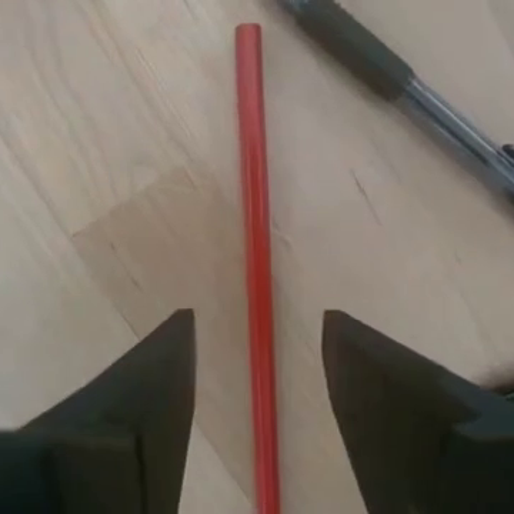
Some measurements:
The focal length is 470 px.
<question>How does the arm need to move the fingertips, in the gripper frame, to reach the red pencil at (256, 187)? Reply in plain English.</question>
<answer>Looks like 2mm to the left, 26mm up and 38mm forward.</answer>
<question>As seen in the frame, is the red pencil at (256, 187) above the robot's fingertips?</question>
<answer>Yes.</answer>
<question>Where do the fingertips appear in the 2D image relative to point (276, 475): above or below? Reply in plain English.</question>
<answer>In the 2D image, the fingertips are above point (276, 475).</answer>
